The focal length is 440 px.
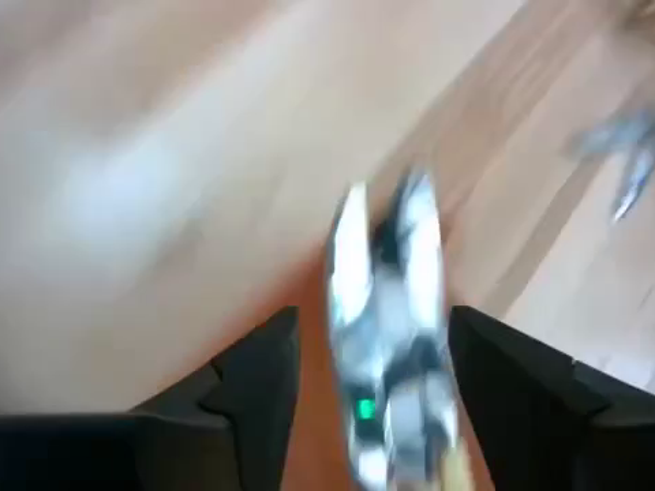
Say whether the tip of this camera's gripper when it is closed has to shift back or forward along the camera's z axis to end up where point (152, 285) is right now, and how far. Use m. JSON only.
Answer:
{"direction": "forward", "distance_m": 0.078}

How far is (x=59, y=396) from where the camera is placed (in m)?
0.173

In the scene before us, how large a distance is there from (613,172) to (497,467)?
0.835 ft

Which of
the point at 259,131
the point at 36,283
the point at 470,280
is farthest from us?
the point at 470,280

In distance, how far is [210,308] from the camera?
19.3cm

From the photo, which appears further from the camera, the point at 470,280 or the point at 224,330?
the point at 470,280

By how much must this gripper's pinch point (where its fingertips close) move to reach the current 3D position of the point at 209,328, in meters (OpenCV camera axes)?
(-0.063, 0.016, 0.083)

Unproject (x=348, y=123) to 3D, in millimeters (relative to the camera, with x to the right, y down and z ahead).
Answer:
(11, -61, 221)

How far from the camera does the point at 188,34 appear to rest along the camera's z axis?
0.202m

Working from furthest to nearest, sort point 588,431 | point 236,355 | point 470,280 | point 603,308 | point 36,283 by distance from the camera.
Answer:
point 603,308
point 470,280
point 36,283
point 236,355
point 588,431

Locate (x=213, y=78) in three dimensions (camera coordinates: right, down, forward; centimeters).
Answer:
(-5.2, -7.7, 20.4)

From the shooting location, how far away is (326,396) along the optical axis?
0.203 meters

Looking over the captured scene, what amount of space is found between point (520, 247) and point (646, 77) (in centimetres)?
16.0

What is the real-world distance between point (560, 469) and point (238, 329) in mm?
151

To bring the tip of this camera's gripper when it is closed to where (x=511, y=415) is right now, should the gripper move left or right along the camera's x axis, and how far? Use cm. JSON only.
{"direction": "right", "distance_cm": 2.0}

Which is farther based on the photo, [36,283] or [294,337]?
[36,283]

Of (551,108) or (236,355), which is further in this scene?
(551,108)

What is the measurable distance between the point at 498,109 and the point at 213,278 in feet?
0.598

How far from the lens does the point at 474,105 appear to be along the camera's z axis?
0.245m

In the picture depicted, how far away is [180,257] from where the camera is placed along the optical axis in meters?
0.192

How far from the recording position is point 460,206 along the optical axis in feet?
0.773

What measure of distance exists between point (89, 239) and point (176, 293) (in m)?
0.041

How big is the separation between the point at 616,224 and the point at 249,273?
0.738 ft

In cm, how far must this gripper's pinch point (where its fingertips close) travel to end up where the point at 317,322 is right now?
9.9

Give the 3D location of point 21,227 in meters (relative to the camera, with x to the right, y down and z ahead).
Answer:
(-0.121, -0.007, 0.175)

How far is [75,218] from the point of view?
0.181 meters

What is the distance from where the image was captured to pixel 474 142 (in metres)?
0.243
